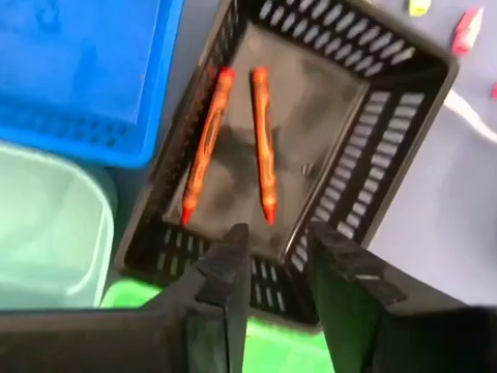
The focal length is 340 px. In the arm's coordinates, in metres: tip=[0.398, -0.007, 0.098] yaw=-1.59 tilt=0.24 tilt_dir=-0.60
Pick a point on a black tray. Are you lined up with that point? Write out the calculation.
Black tray: at (385, 155)
Going straight down, the gripper lands at: (239, 189)
Gap right in the picture ~ 0.072 m
Gap up in the picture ~ 0.023 m
Picture right, in the arm's axes = (cos(yaw), sin(yaw)) = (cos(-1.59), sin(-1.59)) = (-0.019, -1.000)
Picture up, in the arm's axes = (-sin(yaw), cos(yaw)) = (1.000, -0.019)
Move = gap right * picture right + gap up * picture up = 0.072 * (-0.019, -1.000) + 0.023 * (1.000, -0.019) = (0.022, -0.072) m
New position = tip + move = (0.398, -0.007) + (0.022, -0.072) = (0.420, -0.079) m
Distance to move = sqrt(0.022**2 + (-0.072)**2) = 0.075 m
Lined up (within 0.02 m)? 0.075 >= 0.02, so no
